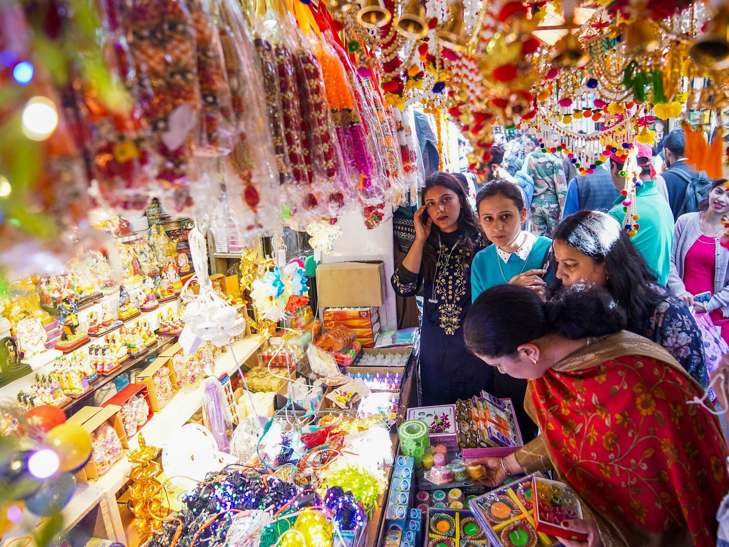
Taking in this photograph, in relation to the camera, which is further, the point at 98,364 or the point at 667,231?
the point at 667,231

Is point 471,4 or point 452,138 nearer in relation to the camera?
point 471,4

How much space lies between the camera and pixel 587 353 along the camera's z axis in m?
1.45

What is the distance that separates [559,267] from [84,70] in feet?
5.78

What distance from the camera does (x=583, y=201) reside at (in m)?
3.75

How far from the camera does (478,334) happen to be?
4.71 feet

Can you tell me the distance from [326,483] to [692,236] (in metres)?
3.07

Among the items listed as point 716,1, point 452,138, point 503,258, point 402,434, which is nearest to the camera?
point 716,1

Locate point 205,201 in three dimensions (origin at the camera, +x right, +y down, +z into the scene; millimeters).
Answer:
(-268, -122, 742)

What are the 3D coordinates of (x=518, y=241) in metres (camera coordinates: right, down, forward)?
(0.82, -0.17, 2.24)

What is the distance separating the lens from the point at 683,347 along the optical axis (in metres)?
1.61

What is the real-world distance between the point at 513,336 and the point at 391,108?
2.98 ft

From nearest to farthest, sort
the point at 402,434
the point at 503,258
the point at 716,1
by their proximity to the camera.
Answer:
1. the point at 716,1
2. the point at 402,434
3. the point at 503,258

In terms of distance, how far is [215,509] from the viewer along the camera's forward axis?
157 cm

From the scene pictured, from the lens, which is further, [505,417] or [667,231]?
[667,231]

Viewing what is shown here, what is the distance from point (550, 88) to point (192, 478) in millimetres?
1958

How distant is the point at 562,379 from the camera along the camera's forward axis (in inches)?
60.7

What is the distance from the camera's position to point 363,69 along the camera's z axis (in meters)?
1.14

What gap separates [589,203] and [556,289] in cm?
226

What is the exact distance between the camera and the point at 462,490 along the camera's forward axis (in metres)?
1.73

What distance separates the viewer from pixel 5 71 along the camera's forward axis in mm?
442

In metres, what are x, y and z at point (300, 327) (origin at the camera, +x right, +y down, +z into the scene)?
(-0.43, 0.36, 2.96)

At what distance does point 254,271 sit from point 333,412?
0.90 meters
